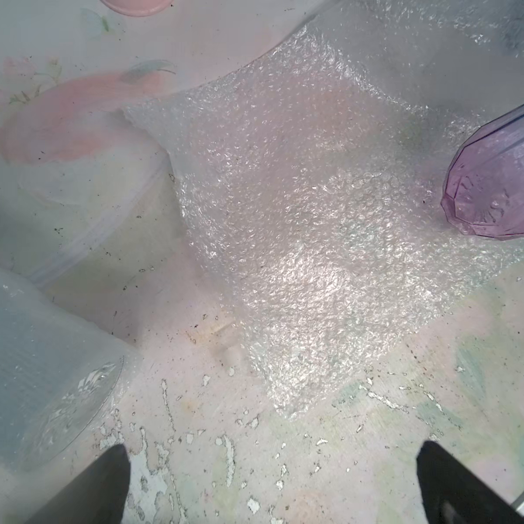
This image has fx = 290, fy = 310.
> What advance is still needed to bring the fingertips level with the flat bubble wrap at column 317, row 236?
20.9 cm or so.
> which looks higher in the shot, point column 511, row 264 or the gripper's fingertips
In the shot, point column 511, row 264 appears higher than the gripper's fingertips.
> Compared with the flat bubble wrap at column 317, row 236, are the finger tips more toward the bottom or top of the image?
The finger tips are closer to the bottom edge than the flat bubble wrap at column 317, row 236.
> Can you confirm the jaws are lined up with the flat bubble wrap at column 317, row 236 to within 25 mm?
no
